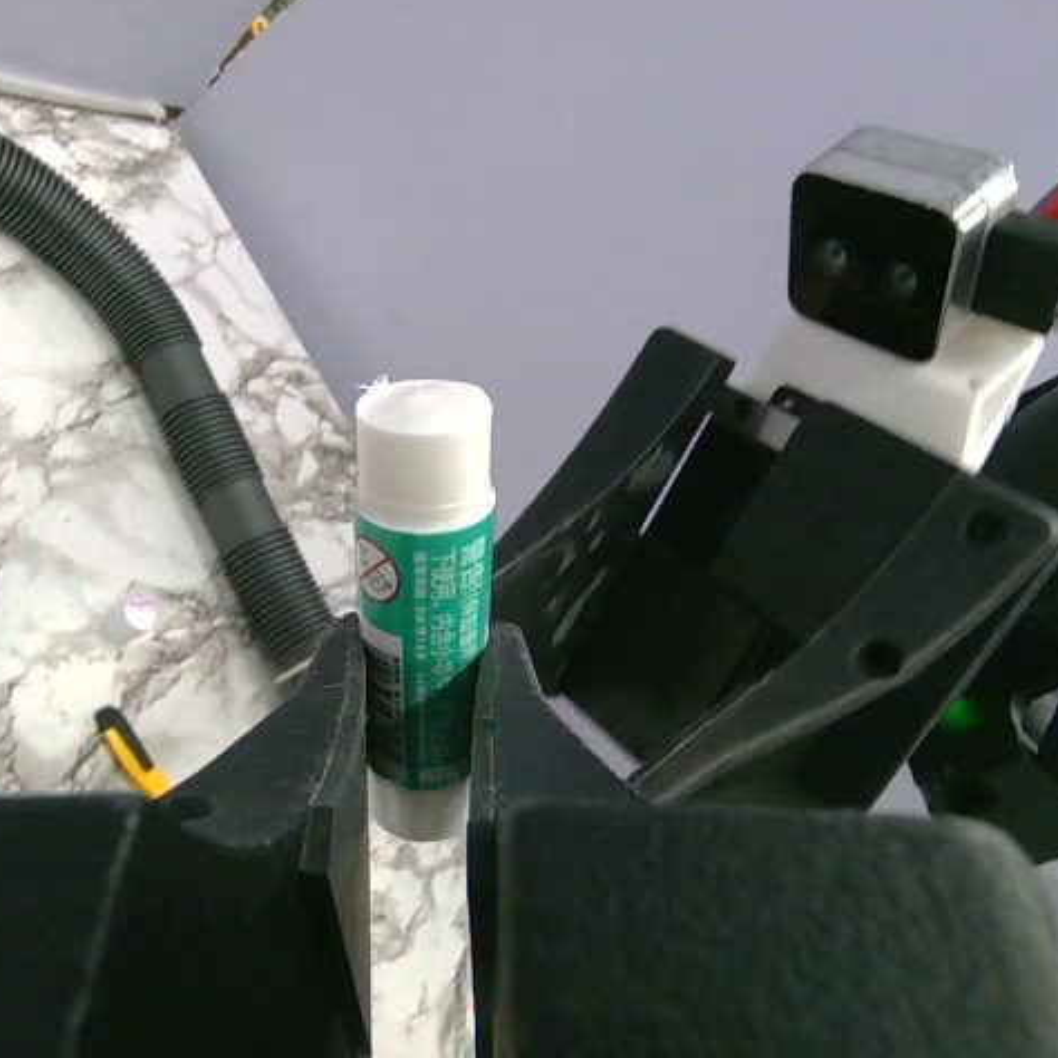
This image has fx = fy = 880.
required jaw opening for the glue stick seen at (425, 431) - 1.8 cm
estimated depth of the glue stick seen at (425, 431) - 10.9 cm
